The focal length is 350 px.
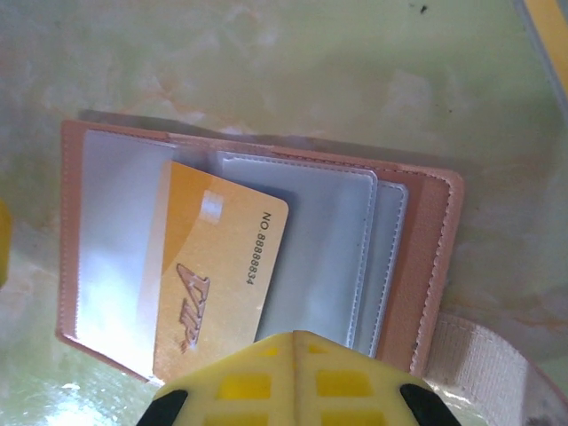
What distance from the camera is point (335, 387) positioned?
7.2cm

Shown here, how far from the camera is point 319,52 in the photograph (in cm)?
11.1

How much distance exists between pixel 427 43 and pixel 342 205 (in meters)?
0.053

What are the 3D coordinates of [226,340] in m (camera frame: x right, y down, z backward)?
(-0.021, 0.046, -0.124)

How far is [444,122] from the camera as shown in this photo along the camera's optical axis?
9.9cm

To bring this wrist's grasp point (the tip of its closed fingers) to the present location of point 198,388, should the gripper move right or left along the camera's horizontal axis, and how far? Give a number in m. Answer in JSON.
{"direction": "left", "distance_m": 0.018}

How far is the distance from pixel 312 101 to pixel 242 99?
1.05 inches

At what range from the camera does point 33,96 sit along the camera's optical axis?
0.551 feet

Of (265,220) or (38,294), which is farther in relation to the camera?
(38,294)

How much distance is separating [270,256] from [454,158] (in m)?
0.064

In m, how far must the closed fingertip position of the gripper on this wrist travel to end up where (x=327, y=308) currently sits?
0.024

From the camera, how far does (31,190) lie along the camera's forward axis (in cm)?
17.5

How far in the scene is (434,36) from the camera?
9.8cm

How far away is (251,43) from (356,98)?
43 mm

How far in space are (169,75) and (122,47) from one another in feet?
0.092

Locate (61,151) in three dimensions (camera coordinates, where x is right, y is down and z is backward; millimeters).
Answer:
(-107, -30, -163)

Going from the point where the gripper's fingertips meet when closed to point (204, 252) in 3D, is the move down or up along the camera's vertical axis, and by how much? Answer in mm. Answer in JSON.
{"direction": "up", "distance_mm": 22}

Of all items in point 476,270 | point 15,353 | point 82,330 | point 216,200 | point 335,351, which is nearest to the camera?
point 335,351

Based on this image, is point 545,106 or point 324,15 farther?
point 324,15

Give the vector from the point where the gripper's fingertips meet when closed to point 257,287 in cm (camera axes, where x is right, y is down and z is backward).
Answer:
(-1.2, -1.1, -2.6)

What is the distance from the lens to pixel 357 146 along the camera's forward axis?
4.29 inches

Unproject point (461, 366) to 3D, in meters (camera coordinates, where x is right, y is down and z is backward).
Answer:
(0.052, 0.045, -0.102)

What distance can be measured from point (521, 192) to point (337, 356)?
6.7cm

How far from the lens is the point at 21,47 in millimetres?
168

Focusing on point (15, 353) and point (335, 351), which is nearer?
point (335, 351)

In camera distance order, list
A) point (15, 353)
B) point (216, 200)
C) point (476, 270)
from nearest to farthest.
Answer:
point (476, 270)
point (216, 200)
point (15, 353)

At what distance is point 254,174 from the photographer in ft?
0.386
